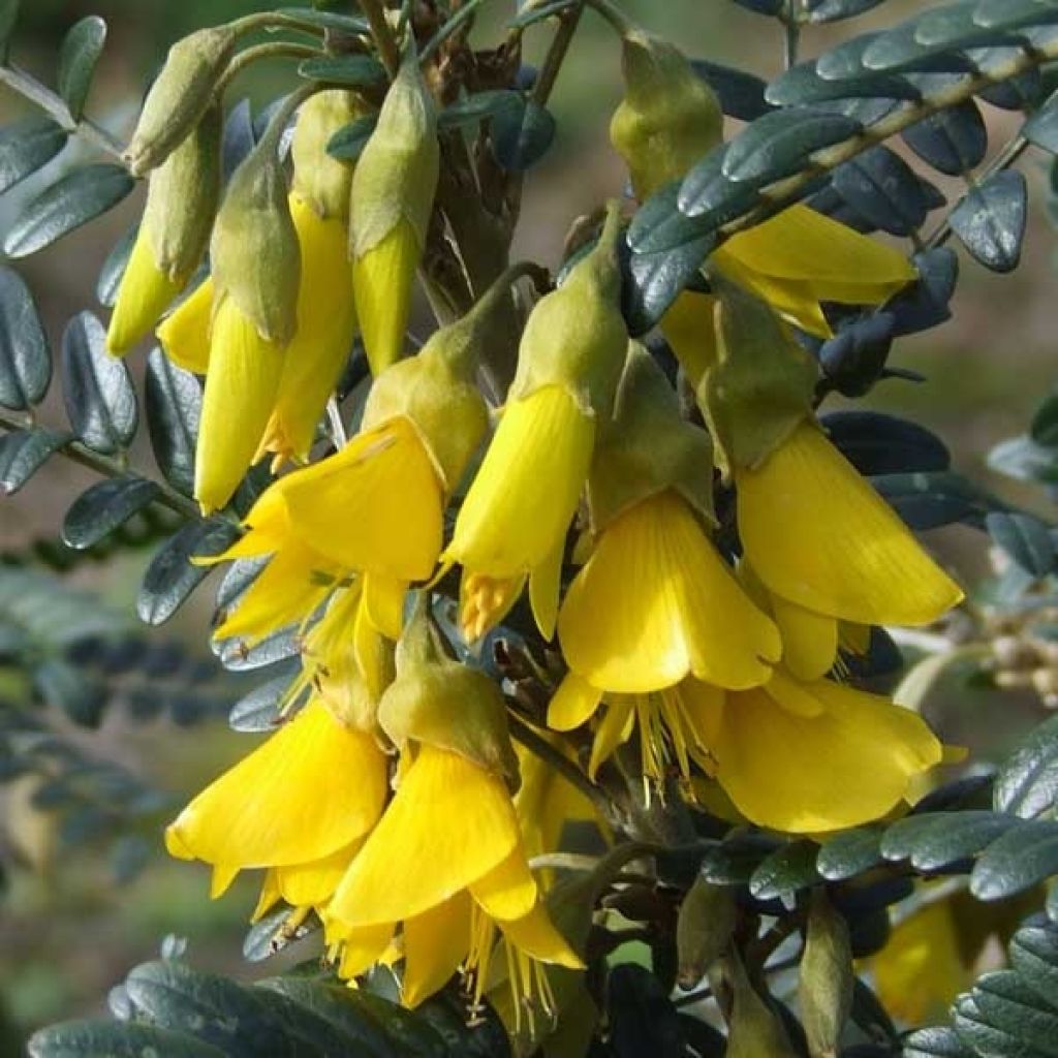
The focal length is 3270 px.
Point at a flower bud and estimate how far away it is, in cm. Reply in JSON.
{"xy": [394, 214], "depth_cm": 26.9}
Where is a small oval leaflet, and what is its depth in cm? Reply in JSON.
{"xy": [96, 387], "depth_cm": 32.2}
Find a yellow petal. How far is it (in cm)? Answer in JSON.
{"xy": [314, 335], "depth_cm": 28.0}
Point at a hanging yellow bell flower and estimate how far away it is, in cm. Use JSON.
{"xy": [542, 447], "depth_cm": 26.4}
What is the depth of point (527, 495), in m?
0.261
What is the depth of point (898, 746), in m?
0.273
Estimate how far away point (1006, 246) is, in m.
0.279
